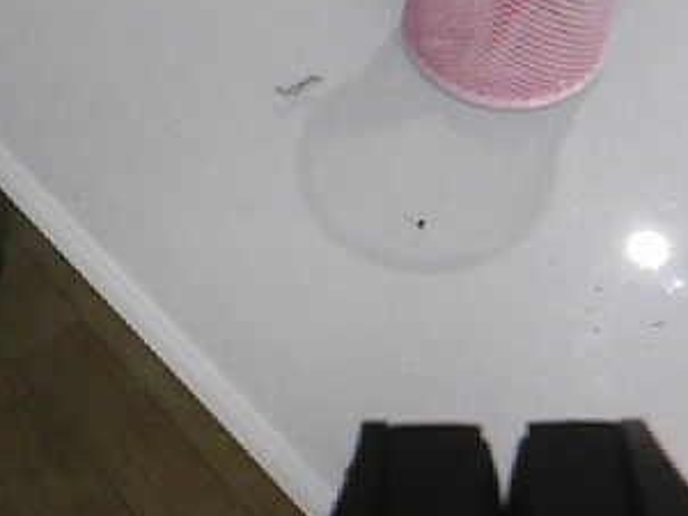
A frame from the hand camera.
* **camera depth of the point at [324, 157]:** 0.410 m.
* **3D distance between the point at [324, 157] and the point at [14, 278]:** 0.897 m.
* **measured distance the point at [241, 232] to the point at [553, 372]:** 0.117 m.
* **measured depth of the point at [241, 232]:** 0.395 m.
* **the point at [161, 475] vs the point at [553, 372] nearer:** The point at [553, 372].
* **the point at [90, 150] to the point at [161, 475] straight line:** 0.758 m.
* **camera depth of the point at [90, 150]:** 0.414 m.
